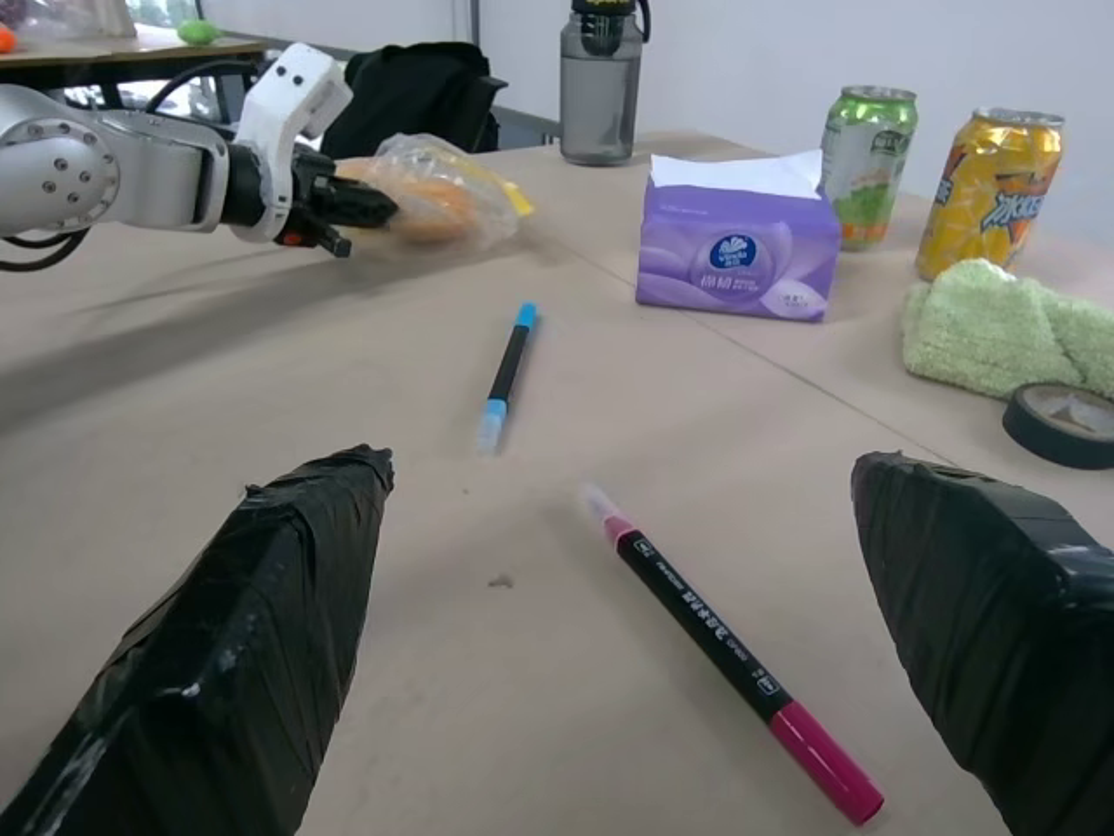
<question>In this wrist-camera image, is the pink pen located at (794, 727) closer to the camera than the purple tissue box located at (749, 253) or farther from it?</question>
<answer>closer</answer>
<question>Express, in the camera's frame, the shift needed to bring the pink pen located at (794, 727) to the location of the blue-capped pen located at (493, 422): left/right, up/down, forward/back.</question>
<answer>left 0.095 meters / up 0.086 meters / forward 0.121 meters</answer>
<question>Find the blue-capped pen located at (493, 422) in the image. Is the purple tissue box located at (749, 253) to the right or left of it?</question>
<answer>right</answer>
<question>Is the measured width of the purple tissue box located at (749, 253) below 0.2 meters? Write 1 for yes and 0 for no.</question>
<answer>1</answer>
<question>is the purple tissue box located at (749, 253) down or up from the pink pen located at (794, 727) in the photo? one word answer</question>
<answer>up</answer>
